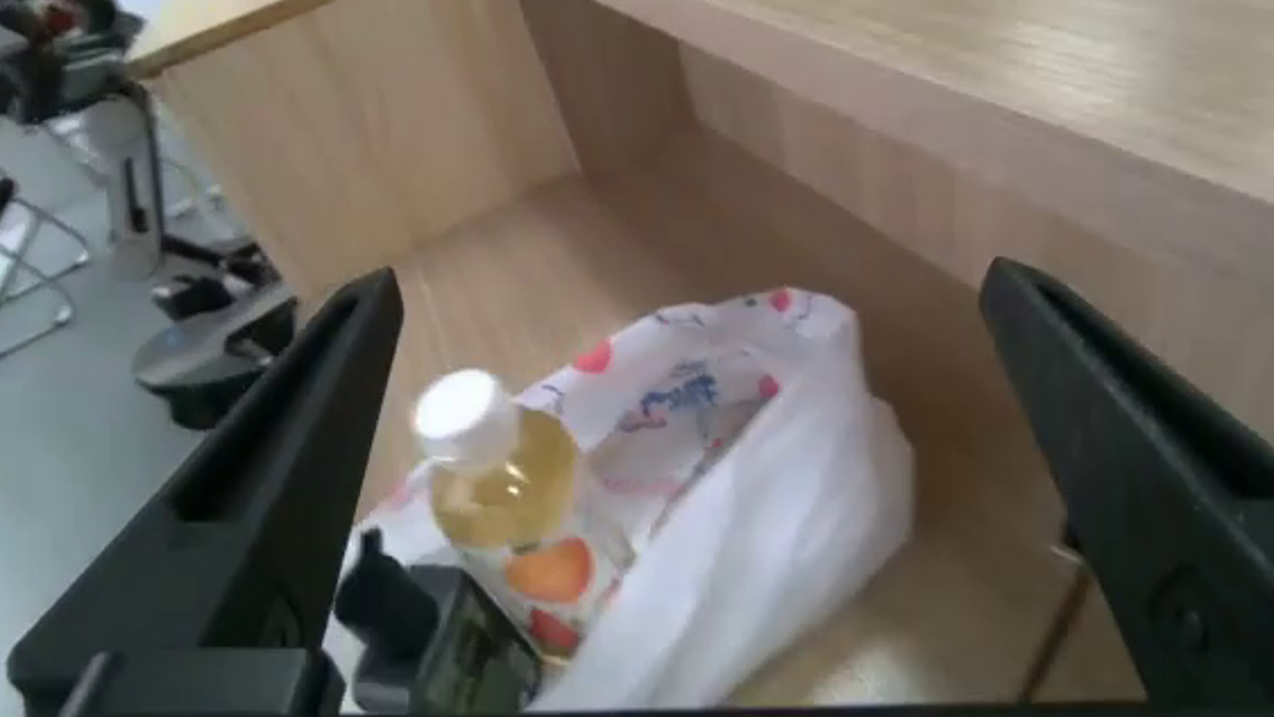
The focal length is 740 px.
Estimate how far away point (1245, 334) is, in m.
0.342
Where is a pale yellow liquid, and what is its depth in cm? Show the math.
Position in the image: (499, 502)
Opposite edges: (447, 534), (574, 447)
Apparent size = sqrt((574 - 447)**2 + (534 - 447)**2) = 154 px
True size ~ 6.5 cm
Distance from the camera = focal length * true size / apparent size = 740 * 6.5 / 154 = 31.2 cm
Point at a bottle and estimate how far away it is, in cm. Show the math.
Position in the image: (549, 557)
Opposite edges: (459, 548), (577, 467)
Apparent size = sqrt((577 - 459)**2 + (548 - 467)**2) = 143 px
True size ~ 6.1 cm
Distance from the camera = focal length * true size / apparent size = 740 * 6.1 / 143 = 31.6 cm
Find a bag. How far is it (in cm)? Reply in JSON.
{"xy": [751, 457], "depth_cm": 33.9}
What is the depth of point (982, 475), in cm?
41.6
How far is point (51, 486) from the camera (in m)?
1.750
